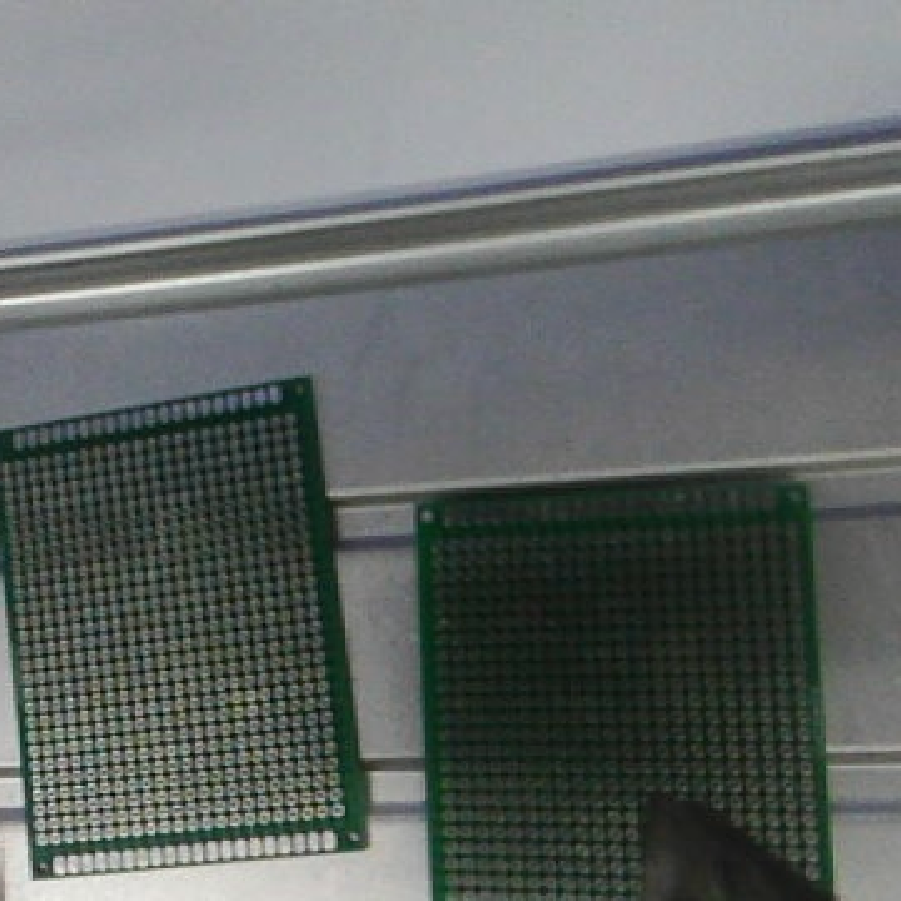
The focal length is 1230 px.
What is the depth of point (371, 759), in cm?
20.5
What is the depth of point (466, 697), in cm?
20.2
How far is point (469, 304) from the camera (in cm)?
20.8
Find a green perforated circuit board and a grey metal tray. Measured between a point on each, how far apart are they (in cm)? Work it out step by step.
Green perforated circuit board: pixel (619, 636), depth ~ 19.8 cm
Grey metal tray: pixel (852, 314), depth ~ 19.4 cm
Offset in the image plane ~ 6.2 cm
Depth offset = 19.8 - 19.4 = 0.4 cm
Distance = sqrt(offset in the image plane**2 + depth offset**2) = sqrt(6.2**2 + 0.4**2) = 6.2 cm
